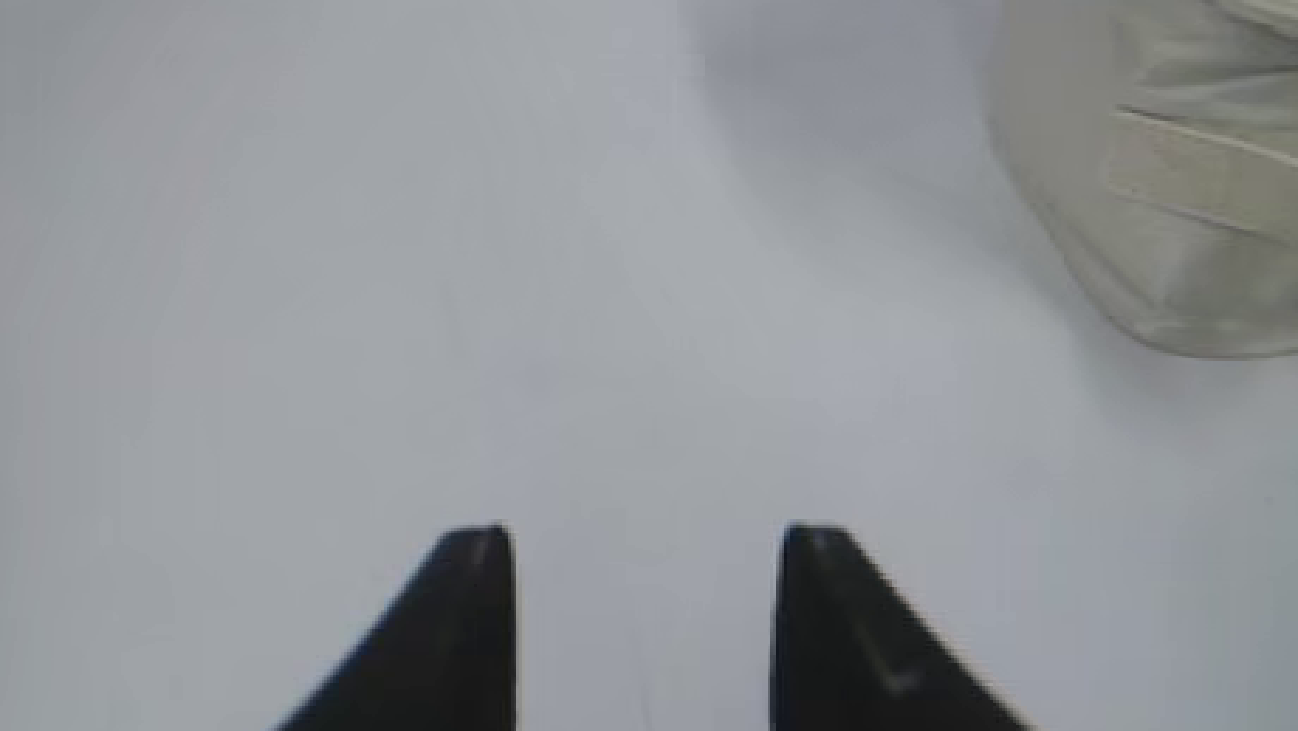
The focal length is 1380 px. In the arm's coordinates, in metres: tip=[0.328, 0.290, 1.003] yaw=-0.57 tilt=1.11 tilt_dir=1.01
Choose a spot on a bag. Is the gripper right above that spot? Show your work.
Bag: pixel (1234, 153)
Spot straight below the gripper: below the image
Error right in the image: about 0.168 m
Error up in the image: about 0.233 m
Image right, in the arm's axes = (cos(yaw), sin(yaw)) = (cos(-0.57), sin(-0.57)) = (0.842, -0.540)
Image up, in the arm's axes = (-sin(yaw), cos(yaw)) = (0.540, 0.842)
Move = error right * image right + error up * image up = 0.168 * (0.842, -0.540) + 0.233 * (0.540, 0.842) = (0.267, 0.105) m
Target = tip + move = (0.328, 0.290) + (0.267, 0.105) = (0.595, 0.395) m
Distance to move = sqrt(0.267^2 + 0.105^2) = 0.287 m
Lined up (within 0.02 m)? 0.287 >= 0.02, so no
